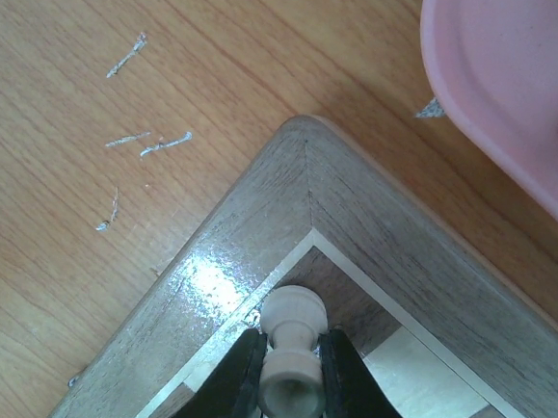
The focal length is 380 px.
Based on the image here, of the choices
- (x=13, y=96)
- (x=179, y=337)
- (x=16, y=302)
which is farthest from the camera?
(x=16, y=302)

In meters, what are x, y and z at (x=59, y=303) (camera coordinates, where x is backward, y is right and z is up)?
(-0.153, -0.088, -0.038)

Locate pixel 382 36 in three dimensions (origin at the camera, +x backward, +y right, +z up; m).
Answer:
(-0.102, 0.028, 0.047)

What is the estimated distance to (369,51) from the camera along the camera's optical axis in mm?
104

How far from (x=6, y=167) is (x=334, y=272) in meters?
0.131

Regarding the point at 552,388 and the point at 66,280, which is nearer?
the point at 552,388

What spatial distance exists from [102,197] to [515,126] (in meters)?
0.132

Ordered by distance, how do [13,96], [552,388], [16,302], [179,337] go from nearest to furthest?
[552,388] → [179,337] → [13,96] → [16,302]

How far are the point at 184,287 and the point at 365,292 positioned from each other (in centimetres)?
5.0

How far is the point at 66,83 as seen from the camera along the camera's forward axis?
0.426ft

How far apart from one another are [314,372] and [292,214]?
3.8 centimetres

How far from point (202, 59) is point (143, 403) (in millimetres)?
110

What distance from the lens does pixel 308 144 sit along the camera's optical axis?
8.9cm

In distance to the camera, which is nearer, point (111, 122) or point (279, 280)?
point (279, 280)

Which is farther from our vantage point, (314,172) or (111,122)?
(111,122)

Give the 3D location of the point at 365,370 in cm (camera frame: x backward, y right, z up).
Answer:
(-6.9, 1.6, -3.0)

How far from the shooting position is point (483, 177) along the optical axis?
10.3 cm

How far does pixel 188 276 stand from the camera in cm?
10.5

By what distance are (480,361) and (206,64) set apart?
0.366 feet

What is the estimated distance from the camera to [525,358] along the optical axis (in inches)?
3.40

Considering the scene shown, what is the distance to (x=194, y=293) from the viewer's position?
106mm

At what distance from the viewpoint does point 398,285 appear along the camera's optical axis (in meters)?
0.091

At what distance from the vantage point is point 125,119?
0.127 metres
